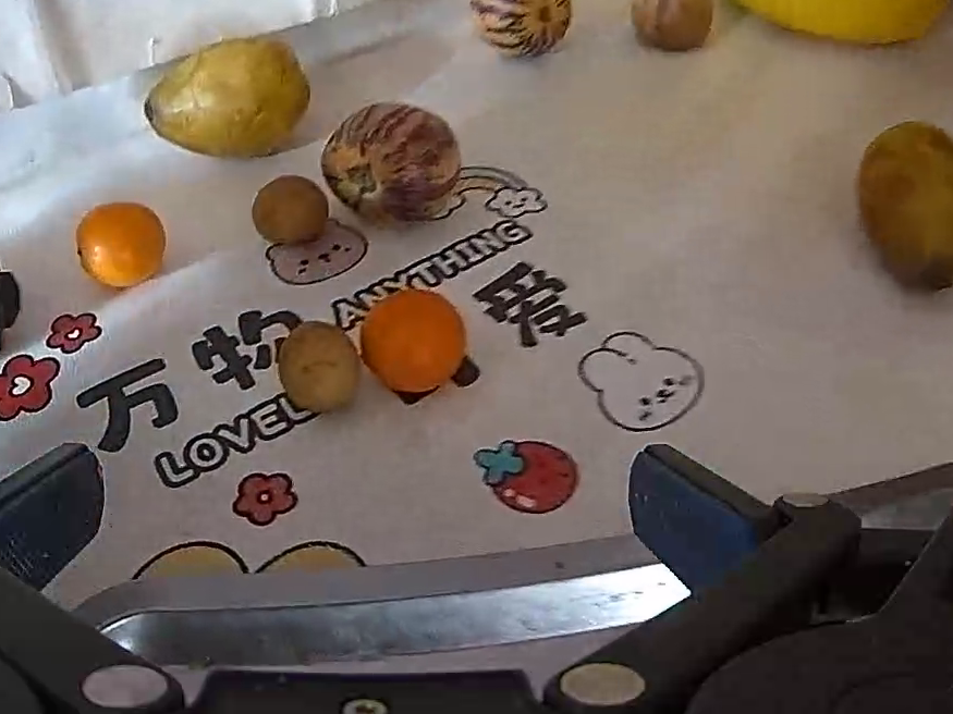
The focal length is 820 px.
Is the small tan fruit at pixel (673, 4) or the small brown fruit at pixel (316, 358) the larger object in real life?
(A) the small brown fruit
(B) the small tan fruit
B
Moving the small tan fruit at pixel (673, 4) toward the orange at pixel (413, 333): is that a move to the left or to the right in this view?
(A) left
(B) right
A
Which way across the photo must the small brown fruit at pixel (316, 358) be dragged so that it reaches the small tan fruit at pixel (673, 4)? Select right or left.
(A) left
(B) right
B
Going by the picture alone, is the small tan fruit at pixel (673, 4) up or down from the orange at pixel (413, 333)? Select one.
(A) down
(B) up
B
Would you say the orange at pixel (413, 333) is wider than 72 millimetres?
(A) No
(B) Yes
A
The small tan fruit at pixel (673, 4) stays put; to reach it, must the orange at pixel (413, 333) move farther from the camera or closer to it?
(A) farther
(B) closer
A
